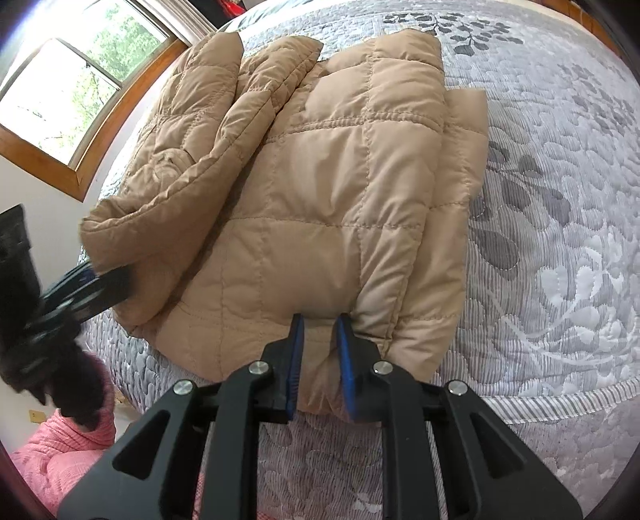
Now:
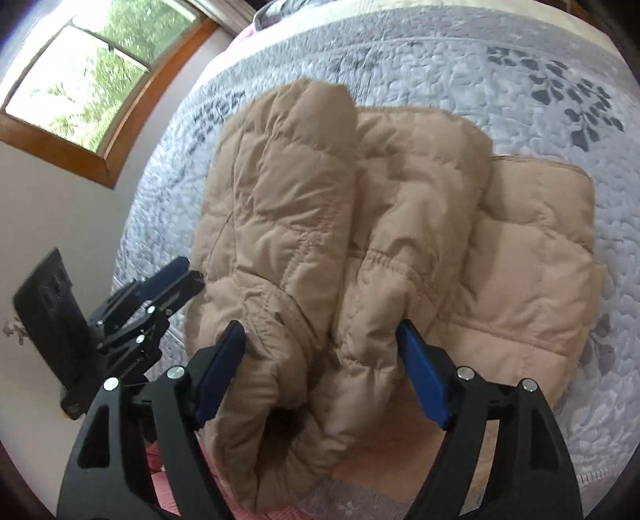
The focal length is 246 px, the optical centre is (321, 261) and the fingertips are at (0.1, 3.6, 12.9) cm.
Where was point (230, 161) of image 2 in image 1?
[161, 97]
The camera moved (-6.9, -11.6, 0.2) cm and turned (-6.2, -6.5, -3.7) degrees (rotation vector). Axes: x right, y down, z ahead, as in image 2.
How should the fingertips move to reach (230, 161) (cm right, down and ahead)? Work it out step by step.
In image 1: (161, 97)
Lens distortion: too large to triangulate
Estimated depth ≈ 16.6 cm
Right of the camera ≈ -6.9 cm
Down from the camera ≈ -7.6 cm
Offset = (right, down, depth) - fingertips = (-6.9, -7.6, 16.6) - (0.1, 3.6, 12.9) = (-7.0, -11.2, 3.7) cm
Would the fingertips close on that exact spot? no
